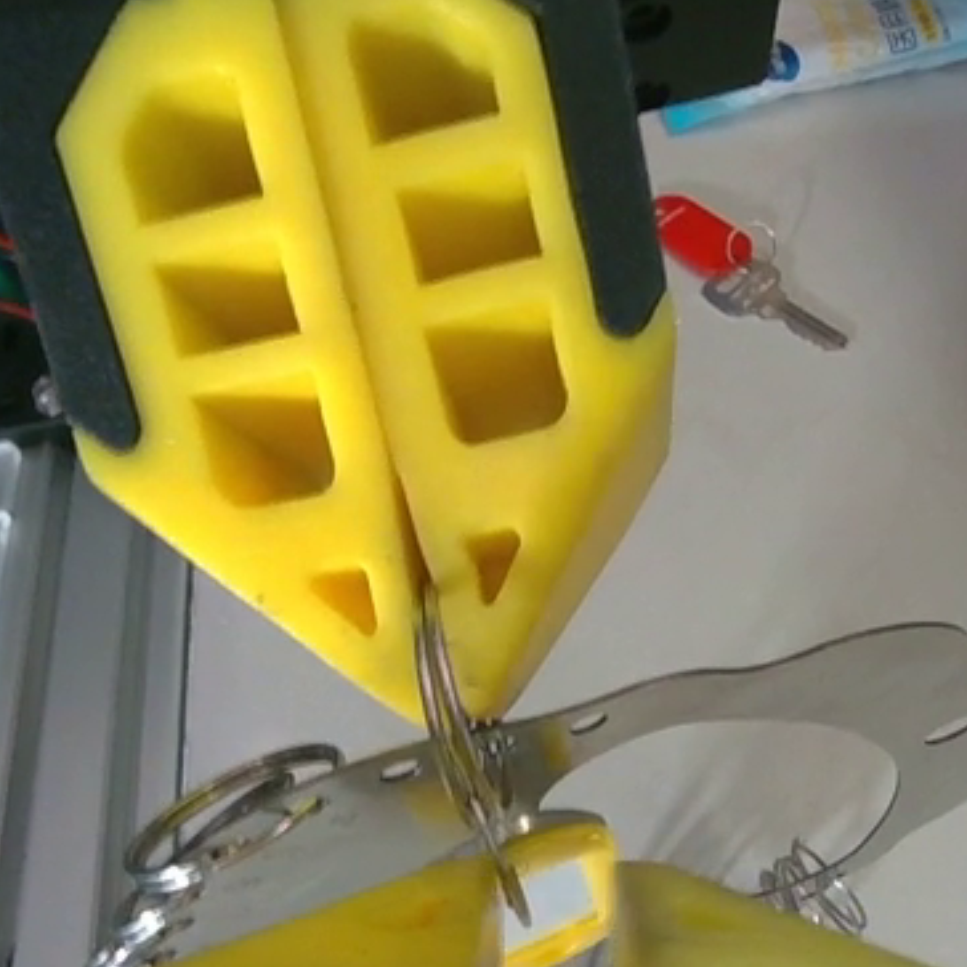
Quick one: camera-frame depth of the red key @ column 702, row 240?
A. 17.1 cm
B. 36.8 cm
B.
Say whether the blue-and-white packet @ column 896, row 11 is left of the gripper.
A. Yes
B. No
B.
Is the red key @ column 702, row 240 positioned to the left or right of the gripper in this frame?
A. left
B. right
B.
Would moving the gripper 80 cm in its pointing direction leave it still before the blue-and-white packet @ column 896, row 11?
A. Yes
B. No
B.
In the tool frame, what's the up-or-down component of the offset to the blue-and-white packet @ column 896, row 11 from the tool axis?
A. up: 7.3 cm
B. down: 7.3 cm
A.
